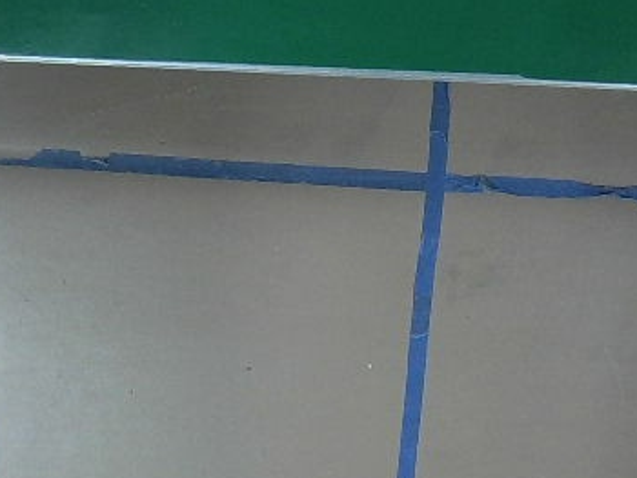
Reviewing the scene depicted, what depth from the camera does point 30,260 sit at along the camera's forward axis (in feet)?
1.496

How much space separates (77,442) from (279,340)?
0.130 meters

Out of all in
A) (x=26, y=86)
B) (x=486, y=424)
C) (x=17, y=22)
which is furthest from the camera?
(x=486, y=424)

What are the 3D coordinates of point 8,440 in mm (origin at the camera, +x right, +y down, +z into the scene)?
(-177, 115, 467)

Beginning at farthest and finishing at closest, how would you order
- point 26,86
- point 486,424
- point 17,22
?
point 486,424 → point 26,86 → point 17,22

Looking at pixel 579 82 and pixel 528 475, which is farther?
pixel 528 475

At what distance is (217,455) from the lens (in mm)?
472

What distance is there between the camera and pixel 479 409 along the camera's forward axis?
0.474 m

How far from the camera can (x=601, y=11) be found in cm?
38.1

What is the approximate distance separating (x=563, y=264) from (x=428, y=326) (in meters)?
0.079

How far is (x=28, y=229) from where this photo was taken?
454 millimetres

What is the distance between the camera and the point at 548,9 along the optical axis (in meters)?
0.380

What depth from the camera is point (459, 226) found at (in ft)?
1.516

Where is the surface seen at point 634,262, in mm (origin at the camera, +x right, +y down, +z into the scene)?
(170, 13, 468)

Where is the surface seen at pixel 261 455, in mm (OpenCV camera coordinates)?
(-32, 123, 473)

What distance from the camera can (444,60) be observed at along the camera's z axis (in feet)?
1.248

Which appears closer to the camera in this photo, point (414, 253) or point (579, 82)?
point (579, 82)

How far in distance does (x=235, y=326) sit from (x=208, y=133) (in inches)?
4.16

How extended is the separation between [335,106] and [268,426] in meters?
0.180

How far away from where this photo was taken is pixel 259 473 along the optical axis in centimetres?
47.4

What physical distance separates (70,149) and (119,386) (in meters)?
0.133

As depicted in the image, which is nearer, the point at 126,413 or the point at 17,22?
the point at 17,22

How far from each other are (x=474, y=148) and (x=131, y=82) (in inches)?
7.23
